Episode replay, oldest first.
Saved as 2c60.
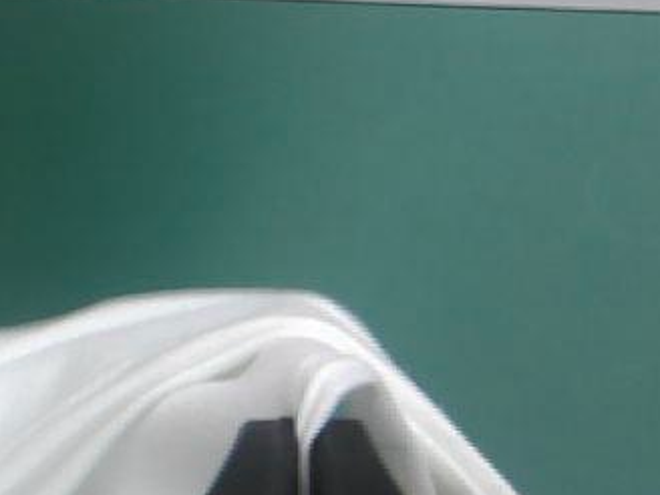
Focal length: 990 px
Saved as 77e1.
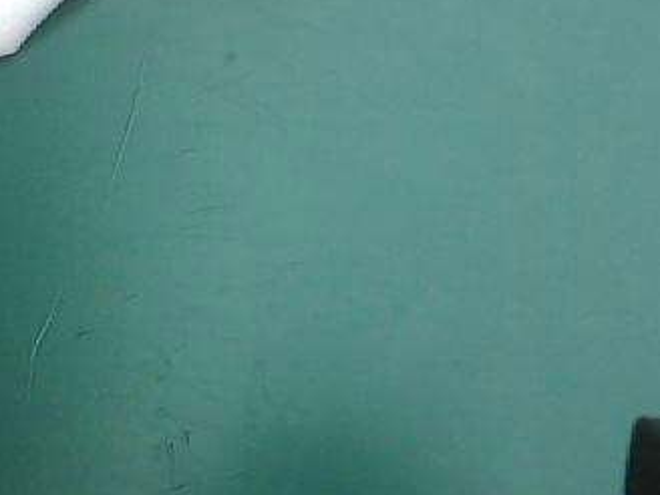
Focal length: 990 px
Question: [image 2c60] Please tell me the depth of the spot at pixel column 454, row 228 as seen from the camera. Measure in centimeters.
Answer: Around 54.7 cm.

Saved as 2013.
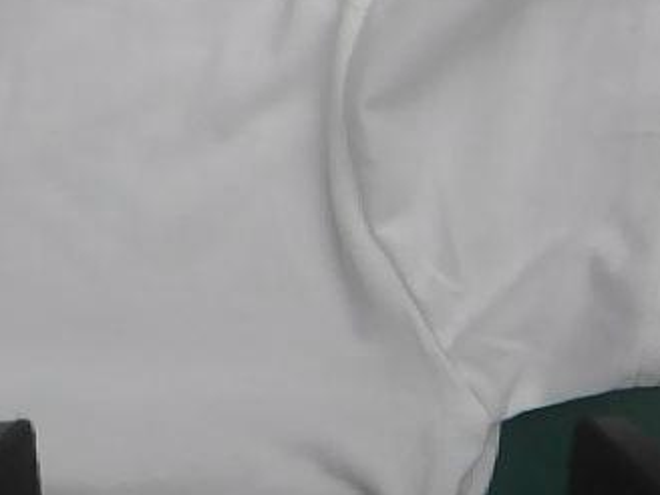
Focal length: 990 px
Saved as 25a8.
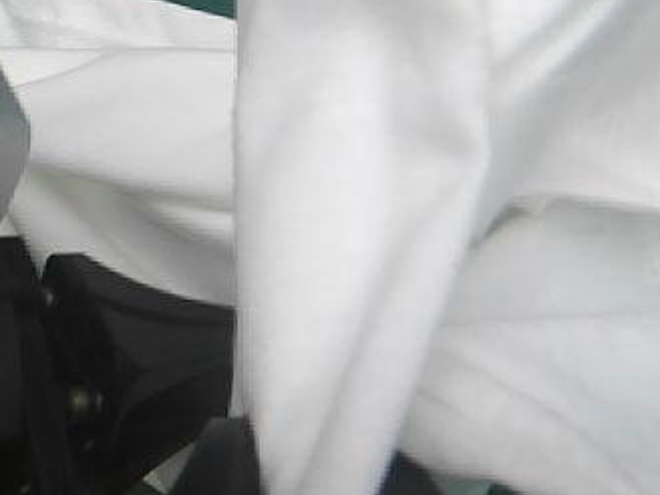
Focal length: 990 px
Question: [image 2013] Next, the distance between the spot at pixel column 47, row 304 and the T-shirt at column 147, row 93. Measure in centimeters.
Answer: Around 6.9 cm.

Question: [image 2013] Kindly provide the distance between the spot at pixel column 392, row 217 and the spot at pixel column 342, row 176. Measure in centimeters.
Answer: Around 1.8 cm.

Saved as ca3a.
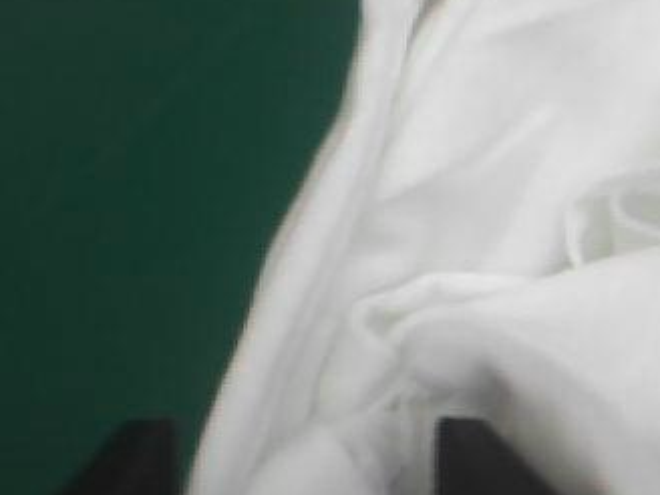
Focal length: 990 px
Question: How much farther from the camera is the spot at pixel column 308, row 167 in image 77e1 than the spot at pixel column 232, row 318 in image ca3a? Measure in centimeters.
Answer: 6.0 cm.

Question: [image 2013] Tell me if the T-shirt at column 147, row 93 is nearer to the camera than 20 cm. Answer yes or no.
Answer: No.

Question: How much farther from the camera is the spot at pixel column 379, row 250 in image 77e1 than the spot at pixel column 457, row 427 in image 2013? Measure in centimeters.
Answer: 5.7 cm.

